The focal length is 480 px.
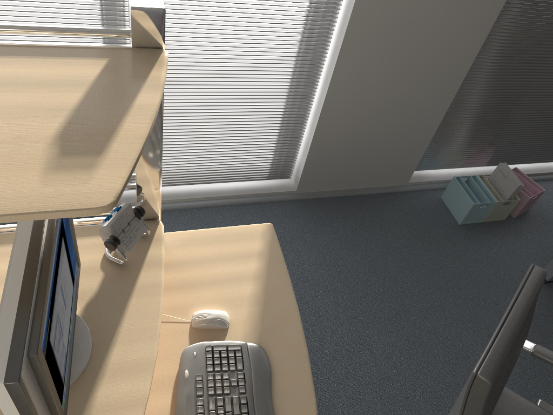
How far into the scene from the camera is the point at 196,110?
93.3 inches

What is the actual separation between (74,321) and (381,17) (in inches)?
71.6

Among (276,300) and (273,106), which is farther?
(273,106)

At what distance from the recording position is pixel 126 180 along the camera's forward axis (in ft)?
2.58

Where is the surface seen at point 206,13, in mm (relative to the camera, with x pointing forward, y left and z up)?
(2011, 296, 813)

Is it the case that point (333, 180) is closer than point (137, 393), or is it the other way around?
point (137, 393)

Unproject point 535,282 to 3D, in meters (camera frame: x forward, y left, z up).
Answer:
(1.40, -0.76, -0.22)

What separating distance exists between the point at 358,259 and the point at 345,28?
124cm

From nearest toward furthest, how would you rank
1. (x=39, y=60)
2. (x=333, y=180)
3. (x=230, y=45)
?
(x=39, y=60), (x=230, y=45), (x=333, y=180)

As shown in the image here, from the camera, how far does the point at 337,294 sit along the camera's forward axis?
8.28 ft

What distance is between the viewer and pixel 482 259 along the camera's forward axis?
114 inches

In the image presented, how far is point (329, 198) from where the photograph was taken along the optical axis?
3.01 metres

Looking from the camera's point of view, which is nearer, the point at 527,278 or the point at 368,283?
the point at 527,278

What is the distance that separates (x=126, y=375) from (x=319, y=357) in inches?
50.3

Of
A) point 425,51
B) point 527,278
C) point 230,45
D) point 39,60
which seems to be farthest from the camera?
point 425,51

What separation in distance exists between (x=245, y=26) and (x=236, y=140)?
655mm

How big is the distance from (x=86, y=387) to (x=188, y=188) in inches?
68.4

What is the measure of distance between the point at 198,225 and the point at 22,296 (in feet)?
6.15

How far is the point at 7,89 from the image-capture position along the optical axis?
2.89 feet

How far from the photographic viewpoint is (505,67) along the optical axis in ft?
8.98

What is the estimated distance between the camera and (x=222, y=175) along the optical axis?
275cm

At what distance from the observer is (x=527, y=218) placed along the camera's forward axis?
3245 millimetres

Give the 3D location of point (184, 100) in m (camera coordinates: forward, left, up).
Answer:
(2.31, 0.44, 0.51)
